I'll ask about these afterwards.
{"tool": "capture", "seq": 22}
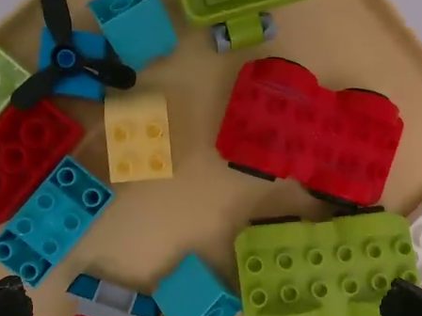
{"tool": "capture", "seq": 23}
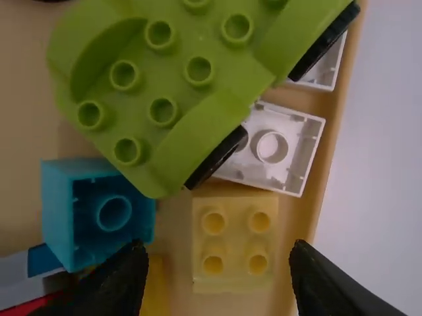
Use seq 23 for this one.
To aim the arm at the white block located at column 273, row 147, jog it 22 mm right and 33 mm up.
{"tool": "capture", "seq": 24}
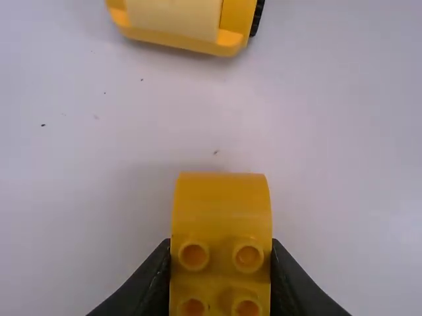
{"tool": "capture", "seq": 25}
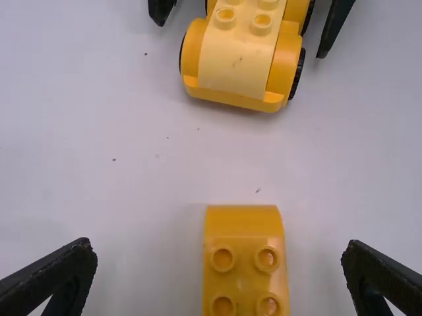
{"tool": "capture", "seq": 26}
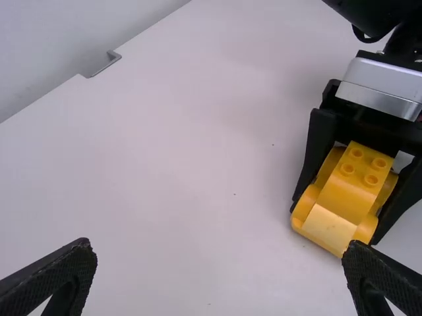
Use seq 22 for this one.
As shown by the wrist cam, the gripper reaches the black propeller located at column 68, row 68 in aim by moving up.
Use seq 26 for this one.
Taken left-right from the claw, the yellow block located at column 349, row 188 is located 93 mm right.
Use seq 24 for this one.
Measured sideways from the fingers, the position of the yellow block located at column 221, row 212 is 1 mm right.
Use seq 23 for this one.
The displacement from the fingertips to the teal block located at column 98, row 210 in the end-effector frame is 41 mm left, 19 mm up and 1 mm forward.
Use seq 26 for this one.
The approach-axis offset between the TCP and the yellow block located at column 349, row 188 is 82 mm.
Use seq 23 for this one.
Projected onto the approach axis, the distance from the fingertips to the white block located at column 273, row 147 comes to 23 mm.
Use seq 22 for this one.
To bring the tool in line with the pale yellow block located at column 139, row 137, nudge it left.
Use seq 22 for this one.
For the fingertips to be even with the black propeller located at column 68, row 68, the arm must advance 111 mm.
